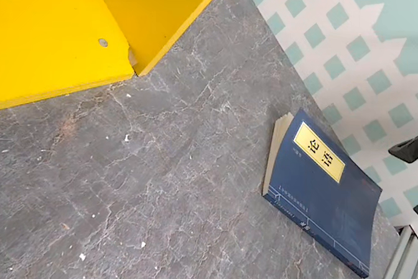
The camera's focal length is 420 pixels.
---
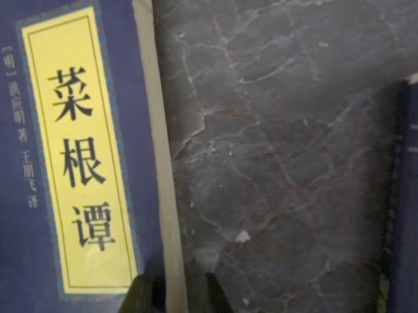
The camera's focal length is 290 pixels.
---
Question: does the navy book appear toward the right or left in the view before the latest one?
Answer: right

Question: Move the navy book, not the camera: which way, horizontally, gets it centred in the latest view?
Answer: right

